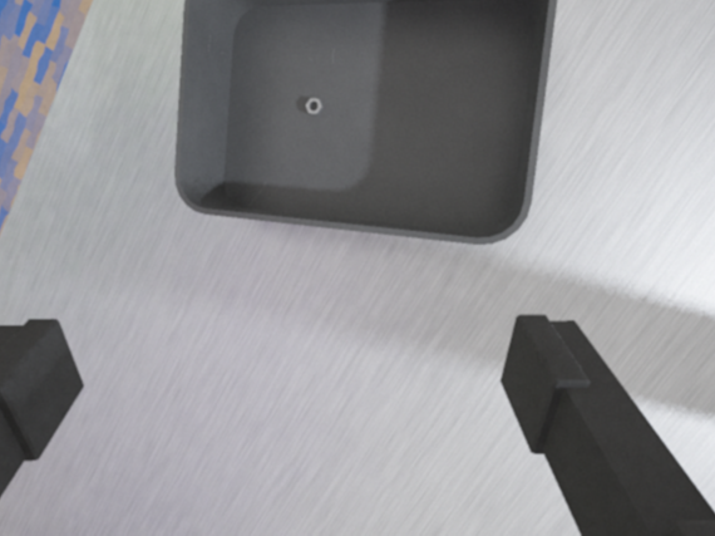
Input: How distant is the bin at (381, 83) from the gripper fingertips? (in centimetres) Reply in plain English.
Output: The bin is located 22.0 cm from the end effector's fingertips.
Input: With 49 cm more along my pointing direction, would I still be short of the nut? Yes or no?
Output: no
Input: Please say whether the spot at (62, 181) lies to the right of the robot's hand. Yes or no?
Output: no
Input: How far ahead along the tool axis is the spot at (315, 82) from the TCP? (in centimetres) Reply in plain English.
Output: For the fingertips to be even with the spot at (315, 82), the arm must advance 22.8 cm.
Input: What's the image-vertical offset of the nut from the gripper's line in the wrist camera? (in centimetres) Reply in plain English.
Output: Seen from the wrist camera, the nut sits off the gripper axis vertically, at 0.7 cm up.
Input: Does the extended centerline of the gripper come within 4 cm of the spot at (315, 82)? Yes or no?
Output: yes
